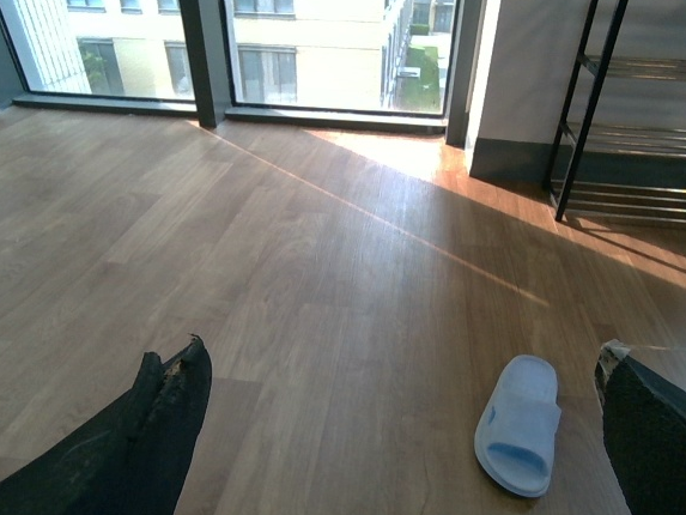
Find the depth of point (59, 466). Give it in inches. approximately 2.6 inches
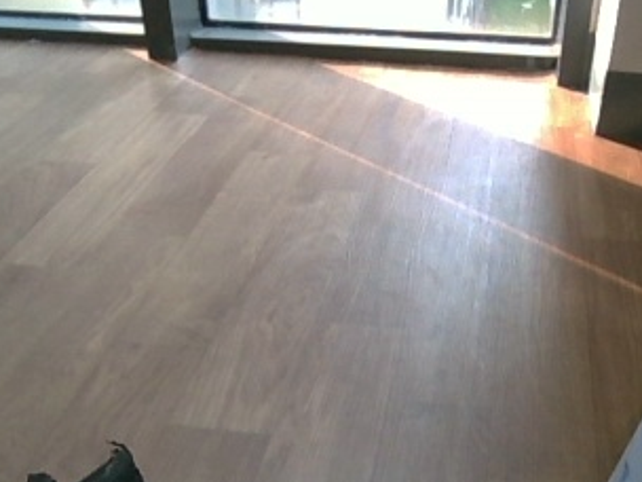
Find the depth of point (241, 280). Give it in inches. approximately 41.6 inches
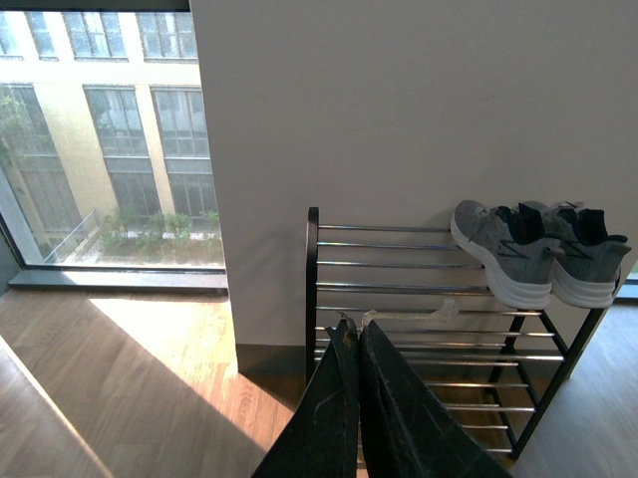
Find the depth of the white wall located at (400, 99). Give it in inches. approximately 24.3 inches
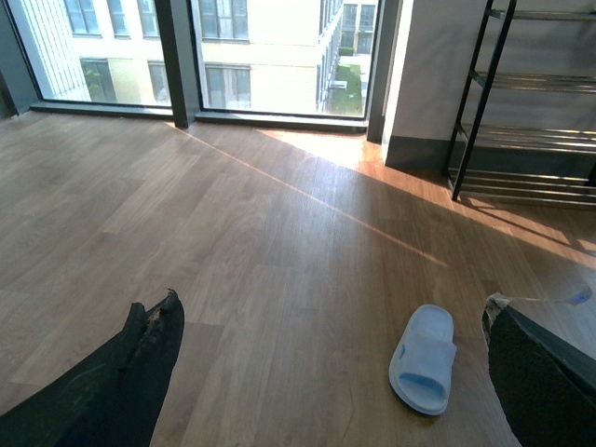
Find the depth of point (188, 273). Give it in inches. approximately 32.7 inches
